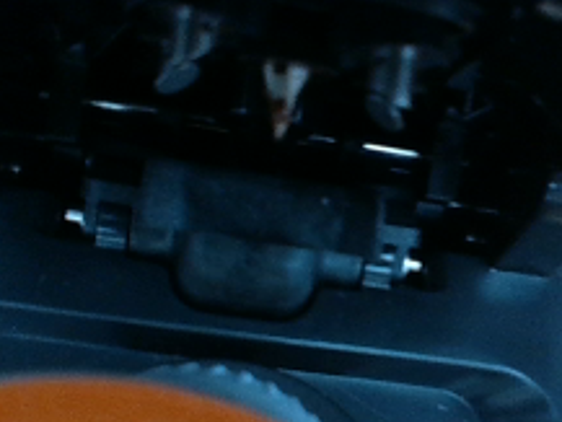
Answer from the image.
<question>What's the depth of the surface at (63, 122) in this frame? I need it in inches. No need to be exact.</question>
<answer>Around 5 inches.</answer>
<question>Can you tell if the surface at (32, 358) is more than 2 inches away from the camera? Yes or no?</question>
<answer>Yes.</answer>
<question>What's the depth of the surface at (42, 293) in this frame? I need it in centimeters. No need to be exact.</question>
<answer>Around 12 centimeters.</answer>
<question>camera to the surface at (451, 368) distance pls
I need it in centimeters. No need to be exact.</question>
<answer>Around 13 centimeters.</answer>
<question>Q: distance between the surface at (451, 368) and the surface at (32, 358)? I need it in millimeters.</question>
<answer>Around 66 millimeters.</answer>
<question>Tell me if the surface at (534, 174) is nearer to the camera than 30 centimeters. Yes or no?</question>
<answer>Yes.</answer>
